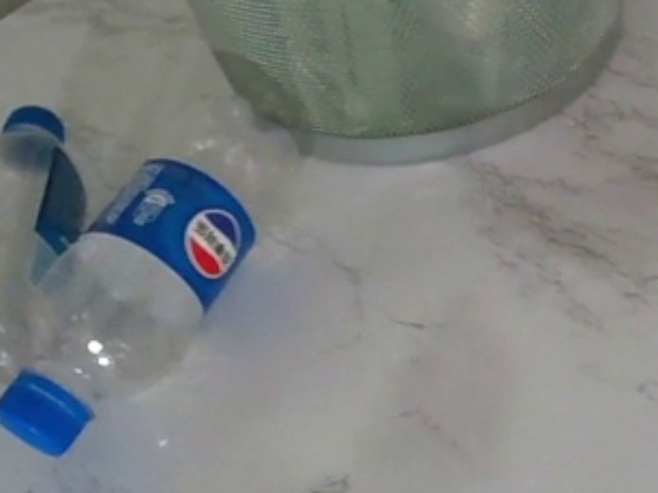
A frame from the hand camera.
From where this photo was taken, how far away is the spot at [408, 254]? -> 35.1 centimeters
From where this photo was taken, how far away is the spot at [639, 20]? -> 42.3 centimeters
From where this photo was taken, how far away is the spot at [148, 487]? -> 30.4 centimeters
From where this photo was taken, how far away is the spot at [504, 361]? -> 30.0 centimeters
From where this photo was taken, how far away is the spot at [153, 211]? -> 32.2 centimeters
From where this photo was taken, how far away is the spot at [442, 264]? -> 34.1 centimeters
